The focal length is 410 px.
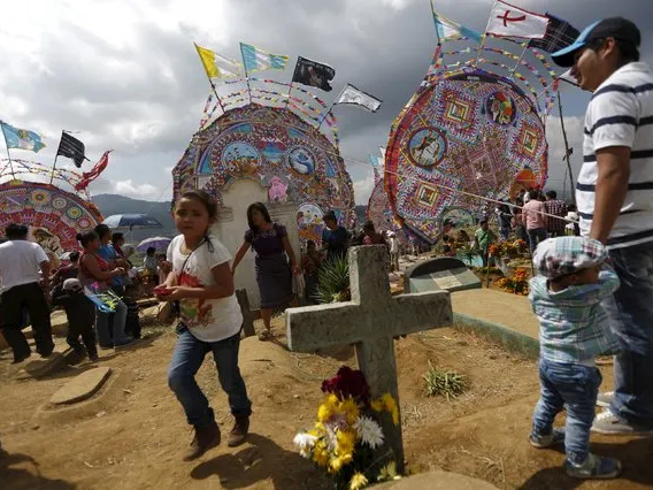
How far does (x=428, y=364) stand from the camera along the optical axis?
3.74 m

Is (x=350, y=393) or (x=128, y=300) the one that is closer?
(x=350, y=393)

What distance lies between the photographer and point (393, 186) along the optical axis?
1268 centimetres

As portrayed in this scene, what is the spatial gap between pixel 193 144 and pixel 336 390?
13.4 metres

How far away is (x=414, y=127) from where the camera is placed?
1247cm

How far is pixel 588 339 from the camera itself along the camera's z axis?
1782 mm

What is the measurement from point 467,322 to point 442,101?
9.80 m

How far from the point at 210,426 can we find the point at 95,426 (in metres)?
1.45

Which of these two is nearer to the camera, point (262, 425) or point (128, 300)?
point (262, 425)

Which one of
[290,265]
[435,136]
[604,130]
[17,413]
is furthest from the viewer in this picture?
[435,136]

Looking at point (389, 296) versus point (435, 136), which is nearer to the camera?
point (389, 296)

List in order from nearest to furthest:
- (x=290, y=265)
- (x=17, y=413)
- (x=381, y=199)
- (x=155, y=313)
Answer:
1. (x=17, y=413)
2. (x=290, y=265)
3. (x=155, y=313)
4. (x=381, y=199)

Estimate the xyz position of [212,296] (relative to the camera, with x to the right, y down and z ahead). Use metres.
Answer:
(-0.69, 0.31, 2.44)

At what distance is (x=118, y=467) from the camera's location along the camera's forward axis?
8.71ft

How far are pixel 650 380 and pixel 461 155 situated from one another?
12.1 meters

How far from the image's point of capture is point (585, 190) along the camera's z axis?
1.98 meters

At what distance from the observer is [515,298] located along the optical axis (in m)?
5.27

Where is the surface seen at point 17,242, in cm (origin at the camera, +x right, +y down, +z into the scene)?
(-393, -4, 516)

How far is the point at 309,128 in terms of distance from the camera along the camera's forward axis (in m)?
15.8

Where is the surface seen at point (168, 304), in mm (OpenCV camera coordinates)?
(-2838, 1062, 7273)

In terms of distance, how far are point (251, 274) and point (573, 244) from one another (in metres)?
6.72

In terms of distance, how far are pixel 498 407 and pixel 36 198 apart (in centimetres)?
1794

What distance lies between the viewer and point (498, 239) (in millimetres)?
12126
